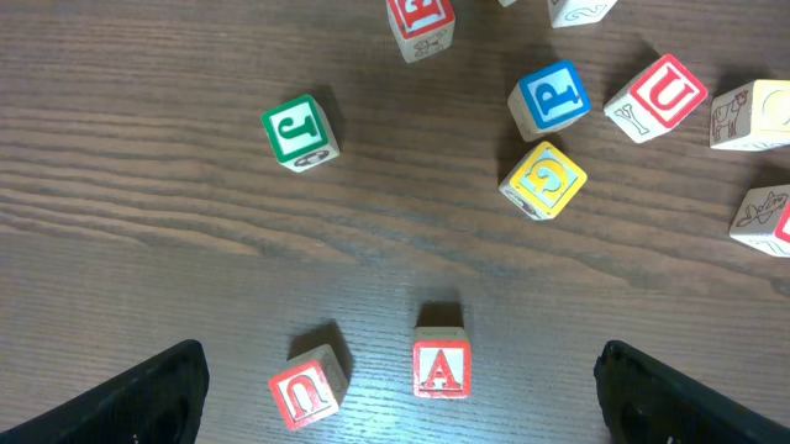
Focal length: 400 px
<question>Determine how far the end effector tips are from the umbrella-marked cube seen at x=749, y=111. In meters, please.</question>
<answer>0.230 meters</answer>
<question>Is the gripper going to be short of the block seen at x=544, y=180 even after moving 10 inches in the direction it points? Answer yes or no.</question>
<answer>No</answer>
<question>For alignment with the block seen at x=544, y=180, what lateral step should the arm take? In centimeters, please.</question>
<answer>Right: 7.6 centimeters</answer>
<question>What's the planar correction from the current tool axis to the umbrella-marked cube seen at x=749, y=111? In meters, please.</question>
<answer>Right: 0.181 meters, then up: 0.034 meters</answer>
